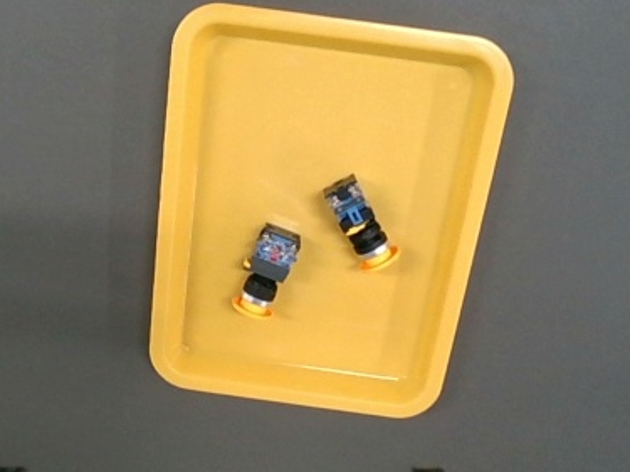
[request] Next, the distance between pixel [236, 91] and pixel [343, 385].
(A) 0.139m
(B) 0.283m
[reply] B
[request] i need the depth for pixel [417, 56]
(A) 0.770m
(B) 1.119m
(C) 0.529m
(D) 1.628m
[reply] C
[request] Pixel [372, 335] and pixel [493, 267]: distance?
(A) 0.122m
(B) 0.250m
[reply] A
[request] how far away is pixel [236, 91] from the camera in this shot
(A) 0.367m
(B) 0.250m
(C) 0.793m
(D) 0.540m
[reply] D
